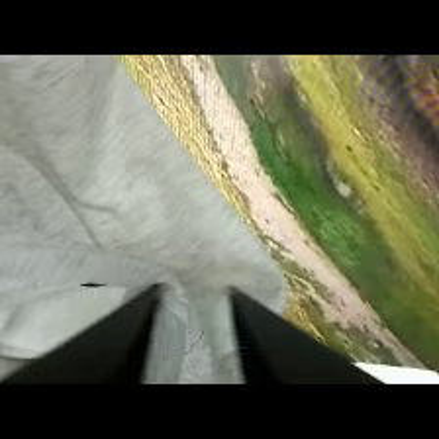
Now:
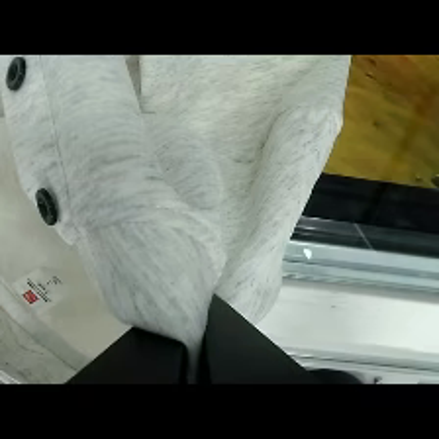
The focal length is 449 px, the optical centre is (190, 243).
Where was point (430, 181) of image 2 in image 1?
out of view
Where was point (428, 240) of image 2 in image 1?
out of view
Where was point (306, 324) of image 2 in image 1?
out of view
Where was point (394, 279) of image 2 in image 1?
out of view
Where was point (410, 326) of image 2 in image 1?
out of view
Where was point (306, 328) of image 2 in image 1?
out of view
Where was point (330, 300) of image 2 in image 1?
out of view
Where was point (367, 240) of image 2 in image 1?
out of view
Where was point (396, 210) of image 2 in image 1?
out of view
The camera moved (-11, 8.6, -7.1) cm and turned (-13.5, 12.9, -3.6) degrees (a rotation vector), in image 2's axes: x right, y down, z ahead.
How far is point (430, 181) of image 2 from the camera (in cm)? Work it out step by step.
Same point in image 1: out of view, so can't triangulate
Estimated depth ≈ 37.5 cm
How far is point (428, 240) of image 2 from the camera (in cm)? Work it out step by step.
Same point in image 1: out of view, so can't triangulate
Estimated depth ≈ 40.7 cm
